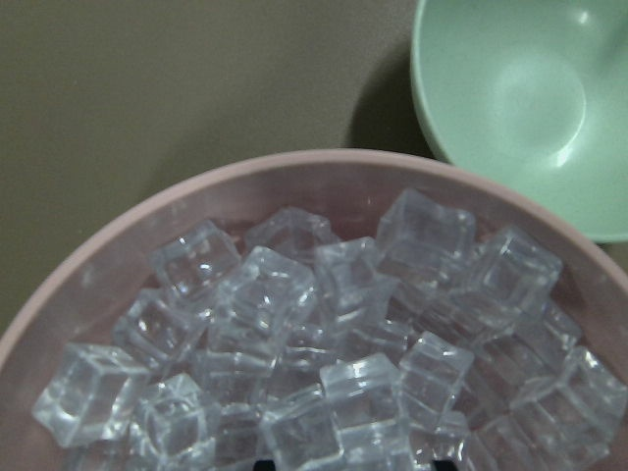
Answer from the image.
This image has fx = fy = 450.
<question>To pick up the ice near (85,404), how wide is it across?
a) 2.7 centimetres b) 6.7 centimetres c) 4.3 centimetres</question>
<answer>a)</answer>
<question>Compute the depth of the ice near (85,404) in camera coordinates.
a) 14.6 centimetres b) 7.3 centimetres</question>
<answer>a)</answer>
